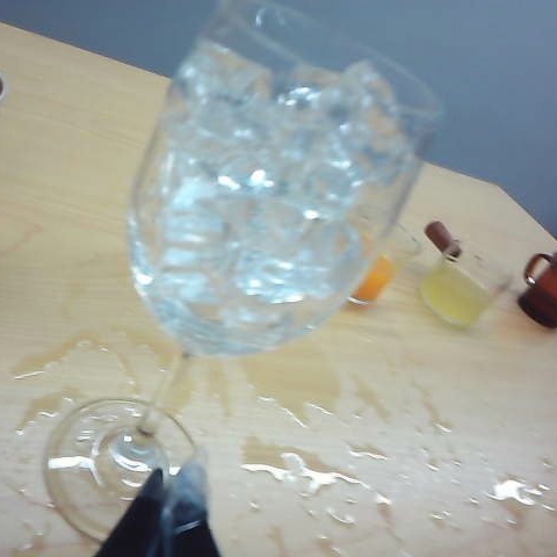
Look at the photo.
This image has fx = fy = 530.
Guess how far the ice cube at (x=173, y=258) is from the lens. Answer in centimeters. 15
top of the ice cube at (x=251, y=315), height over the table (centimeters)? 14
